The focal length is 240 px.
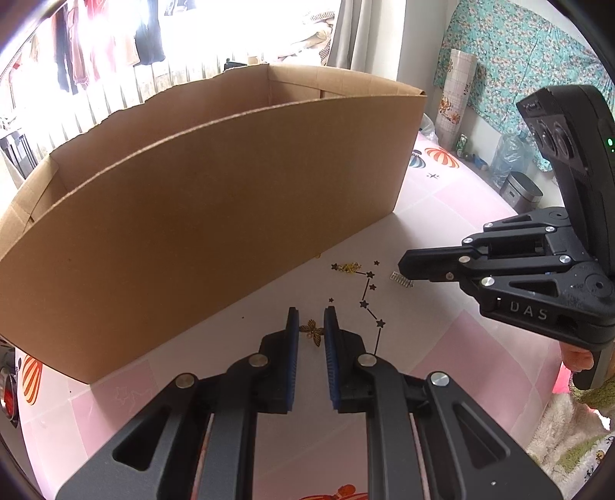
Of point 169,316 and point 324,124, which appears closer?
point 324,124

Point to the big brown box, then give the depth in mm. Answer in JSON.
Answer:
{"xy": [215, 215], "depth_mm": 88}

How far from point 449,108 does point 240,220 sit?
1.735 metres

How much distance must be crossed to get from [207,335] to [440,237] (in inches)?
7.70

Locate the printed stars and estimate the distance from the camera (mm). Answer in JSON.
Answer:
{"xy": [365, 304], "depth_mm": 144}

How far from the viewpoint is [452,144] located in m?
1.298

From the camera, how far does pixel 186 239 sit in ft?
0.282

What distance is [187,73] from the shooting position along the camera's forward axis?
52.33 inches

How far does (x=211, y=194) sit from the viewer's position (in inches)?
3.13

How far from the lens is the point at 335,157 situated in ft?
0.349

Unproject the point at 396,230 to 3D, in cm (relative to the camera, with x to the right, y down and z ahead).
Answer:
(7.3, -2.3, 18.5)

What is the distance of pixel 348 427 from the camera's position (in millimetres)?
98

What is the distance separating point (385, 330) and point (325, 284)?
0.048 metres

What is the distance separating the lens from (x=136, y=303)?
0.088 meters

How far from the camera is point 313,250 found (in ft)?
0.519

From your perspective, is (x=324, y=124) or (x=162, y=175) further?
(x=324, y=124)

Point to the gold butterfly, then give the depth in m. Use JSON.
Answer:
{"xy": [313, 332], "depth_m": 0.132}

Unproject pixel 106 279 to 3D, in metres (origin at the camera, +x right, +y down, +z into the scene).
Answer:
(-0.081, 0.008, 0.069)

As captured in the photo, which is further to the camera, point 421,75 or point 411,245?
point 421,75

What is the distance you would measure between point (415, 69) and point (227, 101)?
1.493 meters
